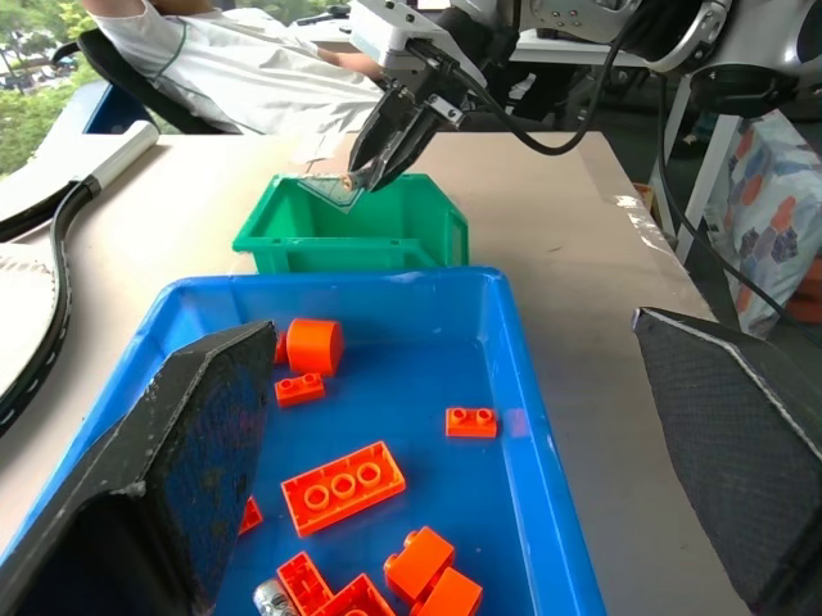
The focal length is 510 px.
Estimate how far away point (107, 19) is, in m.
0.923
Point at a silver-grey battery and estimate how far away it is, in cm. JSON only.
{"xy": [270, 593], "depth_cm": 22.6}
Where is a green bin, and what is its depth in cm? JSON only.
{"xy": [406, 225], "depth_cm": 44.1}
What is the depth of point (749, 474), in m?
0.067
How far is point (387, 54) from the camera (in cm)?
27.9
